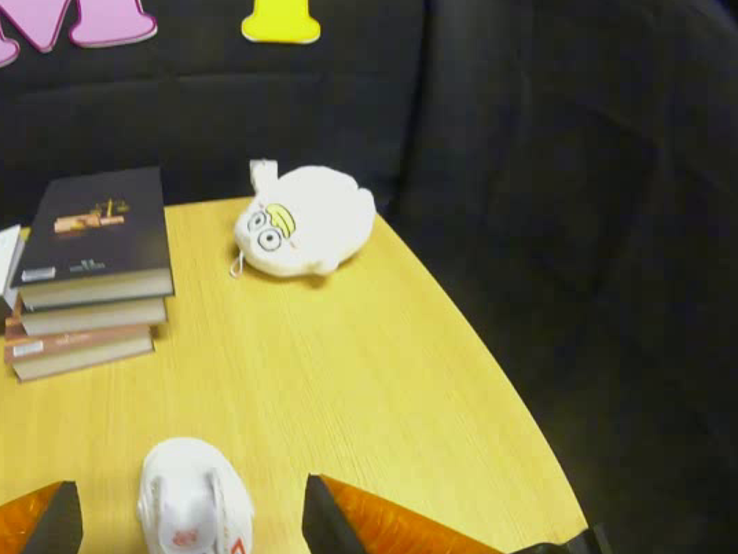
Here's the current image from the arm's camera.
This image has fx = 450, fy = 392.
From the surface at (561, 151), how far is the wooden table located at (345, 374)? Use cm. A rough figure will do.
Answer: 65
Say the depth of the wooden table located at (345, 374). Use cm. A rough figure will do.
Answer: 46
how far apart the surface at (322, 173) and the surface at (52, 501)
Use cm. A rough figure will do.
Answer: 58
